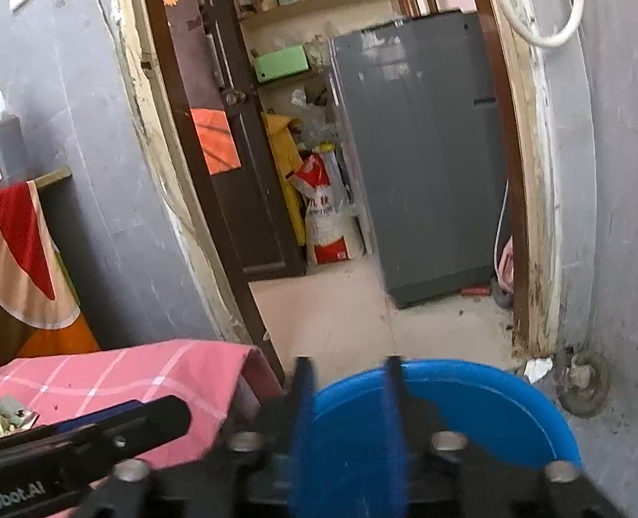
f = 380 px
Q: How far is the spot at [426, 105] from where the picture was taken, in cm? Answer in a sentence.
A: The distance from the camera to the spot at [426, 105] is 91.8cm.
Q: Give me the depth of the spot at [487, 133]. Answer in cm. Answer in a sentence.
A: Looking through the camera, the spot at [487, 133] is about 93.5cm away.
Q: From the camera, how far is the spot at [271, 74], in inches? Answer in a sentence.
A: The spot at [271, 74] sits 61.2in from the camera.
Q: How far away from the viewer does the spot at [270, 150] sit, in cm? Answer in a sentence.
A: Along the camera's viewing axis, the spot at [270, 150] is 145.2cm out.
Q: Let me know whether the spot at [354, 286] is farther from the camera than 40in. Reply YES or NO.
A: YES.
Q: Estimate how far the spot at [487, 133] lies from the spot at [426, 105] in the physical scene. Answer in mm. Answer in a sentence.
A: The distance of the spot at [426, 105] from the spot at [487, 133] is about 195mm.
